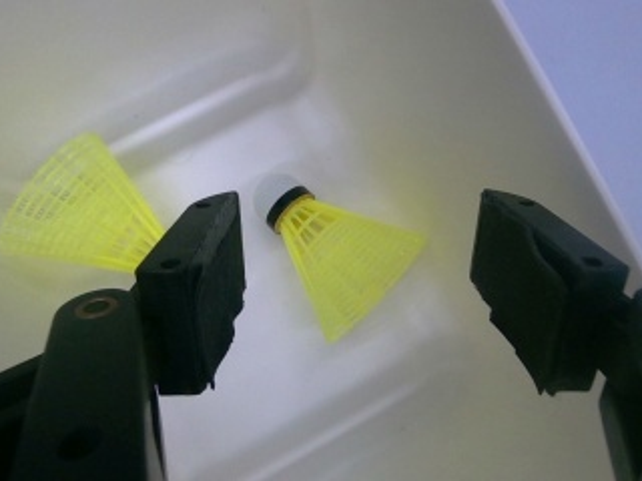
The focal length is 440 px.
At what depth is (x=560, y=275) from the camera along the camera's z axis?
7.9 cm

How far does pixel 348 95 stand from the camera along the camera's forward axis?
0.243 m

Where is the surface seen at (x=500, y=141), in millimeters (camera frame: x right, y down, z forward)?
(102, -57, 245)

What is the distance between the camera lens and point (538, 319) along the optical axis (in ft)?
0.275

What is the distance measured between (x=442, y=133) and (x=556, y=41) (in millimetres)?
90

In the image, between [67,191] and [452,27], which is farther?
[452,27]

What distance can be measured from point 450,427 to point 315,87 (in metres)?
0.200

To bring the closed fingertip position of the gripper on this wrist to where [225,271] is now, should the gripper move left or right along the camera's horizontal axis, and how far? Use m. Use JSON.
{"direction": "left", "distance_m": 0.027}

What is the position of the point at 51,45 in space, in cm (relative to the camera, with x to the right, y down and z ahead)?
(-14.1, -10.2, 22.8)

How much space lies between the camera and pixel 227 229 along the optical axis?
0.096 meters

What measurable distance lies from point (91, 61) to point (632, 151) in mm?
307

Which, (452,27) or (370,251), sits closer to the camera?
(370,251)

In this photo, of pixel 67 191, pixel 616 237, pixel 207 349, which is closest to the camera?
pixel 207 349

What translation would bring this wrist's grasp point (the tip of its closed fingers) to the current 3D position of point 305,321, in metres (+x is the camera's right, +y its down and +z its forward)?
(-0.015, 0.047, 0.122)

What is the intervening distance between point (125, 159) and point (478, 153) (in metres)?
0.193

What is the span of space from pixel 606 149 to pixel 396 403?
18.9 cm

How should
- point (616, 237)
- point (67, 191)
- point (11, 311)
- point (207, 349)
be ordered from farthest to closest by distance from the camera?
1. point (616, 237)
2. point (11, 311)
3. point (67, 191)
4. point (207, 349)

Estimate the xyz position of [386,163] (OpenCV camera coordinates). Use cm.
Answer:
(3.6, -4.3, 24.1)

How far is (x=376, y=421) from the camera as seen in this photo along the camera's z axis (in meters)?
0.229

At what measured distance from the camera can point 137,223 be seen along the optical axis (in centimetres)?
20.0

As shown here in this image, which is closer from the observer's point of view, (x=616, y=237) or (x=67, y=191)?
(x=67, y=191)

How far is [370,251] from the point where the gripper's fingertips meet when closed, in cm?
8.9

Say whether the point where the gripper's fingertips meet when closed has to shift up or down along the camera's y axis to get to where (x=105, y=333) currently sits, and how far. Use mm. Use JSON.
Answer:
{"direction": "down", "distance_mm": 19}

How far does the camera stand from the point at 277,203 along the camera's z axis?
20.5cm

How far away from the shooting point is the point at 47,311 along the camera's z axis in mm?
224

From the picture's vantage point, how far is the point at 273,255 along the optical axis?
0.232m

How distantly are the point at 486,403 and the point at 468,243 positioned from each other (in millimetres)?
88
